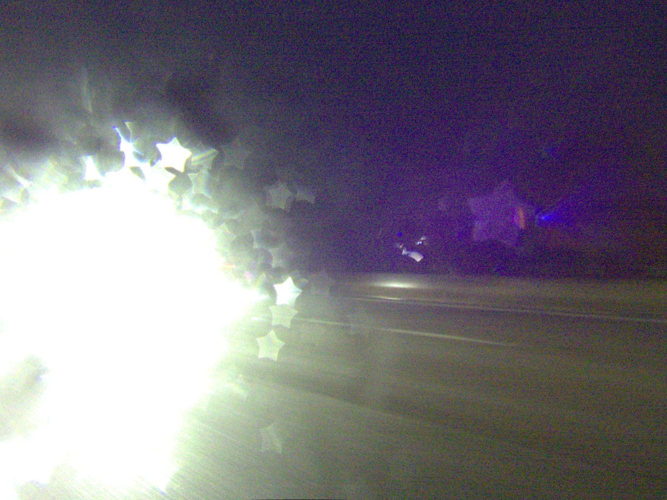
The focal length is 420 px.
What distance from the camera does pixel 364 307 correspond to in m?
10.9

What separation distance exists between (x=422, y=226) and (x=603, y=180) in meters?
15.7

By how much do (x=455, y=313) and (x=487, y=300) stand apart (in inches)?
85.8

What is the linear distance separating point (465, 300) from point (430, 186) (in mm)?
32338

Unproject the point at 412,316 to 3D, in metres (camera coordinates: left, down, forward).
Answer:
(-1.76, 1.44, 9.45)

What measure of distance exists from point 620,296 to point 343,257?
38579 millimetres

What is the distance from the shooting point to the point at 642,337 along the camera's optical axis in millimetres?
7034

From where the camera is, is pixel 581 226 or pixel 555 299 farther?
pixel 581 226

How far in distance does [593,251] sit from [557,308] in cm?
2675

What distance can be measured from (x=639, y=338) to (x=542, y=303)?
3.82m

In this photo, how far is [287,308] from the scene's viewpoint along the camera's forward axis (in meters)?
10.8

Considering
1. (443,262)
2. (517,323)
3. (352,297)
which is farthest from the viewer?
(352,297)

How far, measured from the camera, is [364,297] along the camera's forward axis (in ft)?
43.2

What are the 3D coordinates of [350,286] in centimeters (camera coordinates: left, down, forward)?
(-55, 120, 1425)

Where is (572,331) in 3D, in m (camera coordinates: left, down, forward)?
(-4.16, 1.38, 7.62)

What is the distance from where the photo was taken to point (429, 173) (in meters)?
42.0

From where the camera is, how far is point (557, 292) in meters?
10.7

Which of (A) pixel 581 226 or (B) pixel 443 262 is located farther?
(A) pixel 581 226

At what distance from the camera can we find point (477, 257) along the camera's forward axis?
11926 millimetres

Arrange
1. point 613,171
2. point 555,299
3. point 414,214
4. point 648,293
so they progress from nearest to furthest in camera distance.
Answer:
point 648,293 < point 555,299 < point 613,171 < point 414,214

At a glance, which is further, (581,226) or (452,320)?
(581,226)

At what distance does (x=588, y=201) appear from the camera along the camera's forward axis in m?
33.1

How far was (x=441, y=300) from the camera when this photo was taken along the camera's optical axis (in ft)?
39.9
